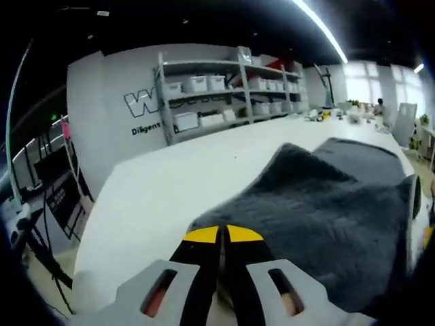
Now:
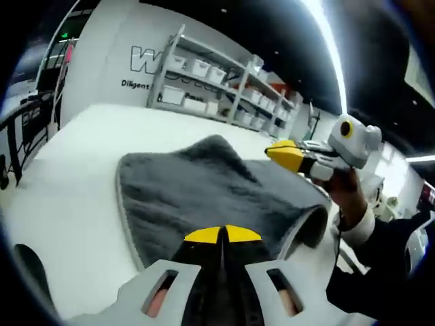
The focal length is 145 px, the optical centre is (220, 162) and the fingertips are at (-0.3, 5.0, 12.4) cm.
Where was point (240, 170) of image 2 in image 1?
[332, 174]
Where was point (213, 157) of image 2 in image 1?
[296, 173]
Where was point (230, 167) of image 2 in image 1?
[320, 176]
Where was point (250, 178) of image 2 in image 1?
[343, 177]
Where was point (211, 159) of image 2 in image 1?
[295, 177]
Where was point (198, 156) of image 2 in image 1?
[278, 182]
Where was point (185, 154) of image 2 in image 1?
[260, 186]
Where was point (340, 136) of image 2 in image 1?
out of view
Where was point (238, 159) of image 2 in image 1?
[322, 160]
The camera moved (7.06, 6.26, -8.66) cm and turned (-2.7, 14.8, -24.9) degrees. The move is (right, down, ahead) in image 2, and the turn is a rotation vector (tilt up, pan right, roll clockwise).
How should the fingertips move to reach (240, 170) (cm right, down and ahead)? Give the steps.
Match in image 1: (332, 174)
Lens distortion: too large to triangulate
Depth by eye ≈ 32.8 cm
Right of the camera ≈ 4.8 cm
Down from the camera ≈ 1.8 cm
From the fingertips = (right, down, depth) − fingertips = (4.8, 1.8, 32.8) − (-0.3, 5.0, 12.4) = (5.1, -3.2, 20.4) cm
Between the fingers? no
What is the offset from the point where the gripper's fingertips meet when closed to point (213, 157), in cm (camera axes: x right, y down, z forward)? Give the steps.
Match in image 1: (296, 173)
Lens distortion: too large to triangulate
Depth by eye ≈ 34.2 cm
Right of the camera ≈ -1.5 cm
Down from the camera ≈ -1.3 cm
From the fingertips = (right, down, depth) − fingertips = (-1.5, -1.3, 34.2) − (-0.3, 5.0, 12.4) = (-1.2, -6.3, 21.8) cm
Between the fingers? no
